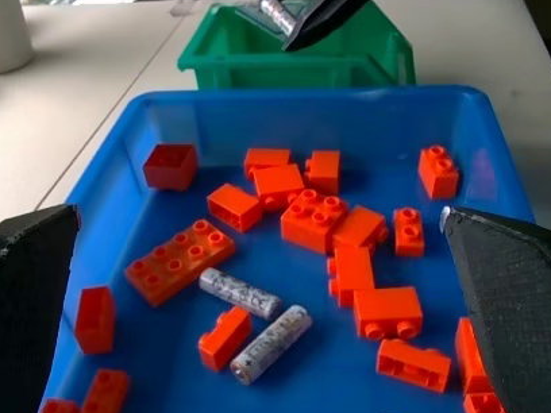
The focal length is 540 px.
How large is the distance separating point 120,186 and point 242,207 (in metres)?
0.08

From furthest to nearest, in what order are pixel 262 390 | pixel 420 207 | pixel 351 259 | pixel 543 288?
pixel 420 207 → pixel 351 259 → pixel 262 390 → pixel 543 288

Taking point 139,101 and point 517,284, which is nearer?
point 517,284

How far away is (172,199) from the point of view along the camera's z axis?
356 mm

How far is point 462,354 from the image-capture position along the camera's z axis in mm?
249

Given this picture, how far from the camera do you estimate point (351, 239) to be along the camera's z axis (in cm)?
30.1

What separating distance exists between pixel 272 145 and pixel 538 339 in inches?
11.83

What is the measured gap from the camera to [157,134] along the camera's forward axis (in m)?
0.37

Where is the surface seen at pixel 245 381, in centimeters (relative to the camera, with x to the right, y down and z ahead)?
(-1.5, 8.1, 25.0)

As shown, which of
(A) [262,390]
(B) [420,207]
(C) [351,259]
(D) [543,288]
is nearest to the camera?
(D) [543,288]

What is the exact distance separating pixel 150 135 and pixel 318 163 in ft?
0.38

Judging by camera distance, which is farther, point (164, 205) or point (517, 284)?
point (164, 205)

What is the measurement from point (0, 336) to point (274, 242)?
0.26m

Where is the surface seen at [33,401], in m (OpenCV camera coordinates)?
(-0.034, 0.028, 0.073)

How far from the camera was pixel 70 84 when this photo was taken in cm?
51.8

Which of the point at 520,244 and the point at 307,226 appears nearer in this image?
the point at 520,244

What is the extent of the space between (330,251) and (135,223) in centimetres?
12.4

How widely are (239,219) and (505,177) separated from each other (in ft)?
0.47

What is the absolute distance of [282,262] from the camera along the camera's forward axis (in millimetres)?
309

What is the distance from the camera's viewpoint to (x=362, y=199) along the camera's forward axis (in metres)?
0.35

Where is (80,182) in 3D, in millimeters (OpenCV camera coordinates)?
(-109, -13, 289)

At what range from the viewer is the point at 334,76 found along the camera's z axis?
1.174ft

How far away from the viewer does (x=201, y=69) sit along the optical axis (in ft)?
1.22
